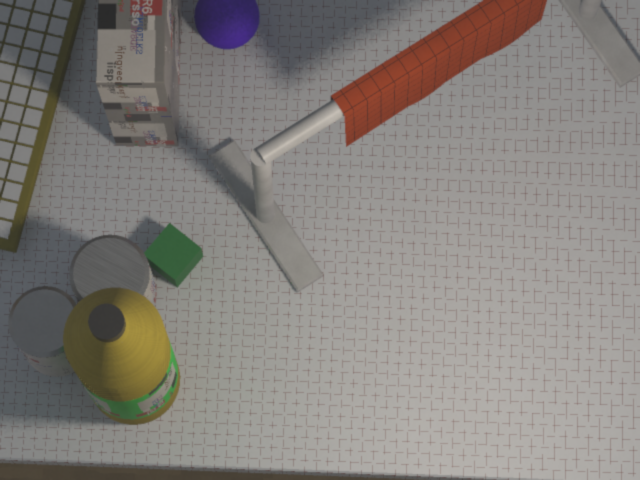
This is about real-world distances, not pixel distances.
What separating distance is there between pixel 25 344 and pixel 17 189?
0.20 m

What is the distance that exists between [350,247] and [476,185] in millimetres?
138

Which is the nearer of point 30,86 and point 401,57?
point 401,57

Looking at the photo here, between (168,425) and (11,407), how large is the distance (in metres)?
0.15

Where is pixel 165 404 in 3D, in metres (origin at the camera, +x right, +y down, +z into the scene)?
(-0.145, 0.154, 2.169)

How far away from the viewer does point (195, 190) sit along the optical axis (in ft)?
7.38

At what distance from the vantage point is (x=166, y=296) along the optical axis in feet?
7.31

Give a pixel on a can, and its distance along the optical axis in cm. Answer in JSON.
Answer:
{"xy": [42, 328], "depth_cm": 209.7}

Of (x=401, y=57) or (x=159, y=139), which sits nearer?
(x=401, y=57)

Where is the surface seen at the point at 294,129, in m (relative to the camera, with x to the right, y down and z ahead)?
(-0.022, -0.096, 2.009)

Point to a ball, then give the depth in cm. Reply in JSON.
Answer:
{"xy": [227, 22], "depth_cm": 222.4}

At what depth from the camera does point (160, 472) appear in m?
2.94

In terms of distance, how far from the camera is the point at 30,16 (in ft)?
7.46

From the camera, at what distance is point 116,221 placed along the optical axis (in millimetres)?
2244

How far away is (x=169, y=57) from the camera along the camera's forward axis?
83.10 inches

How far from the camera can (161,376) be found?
204.1 centimetres

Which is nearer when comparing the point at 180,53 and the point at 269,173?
the point at 269,173

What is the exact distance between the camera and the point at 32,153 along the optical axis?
224.3 cm

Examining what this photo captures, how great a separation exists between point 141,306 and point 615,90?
1.884ft
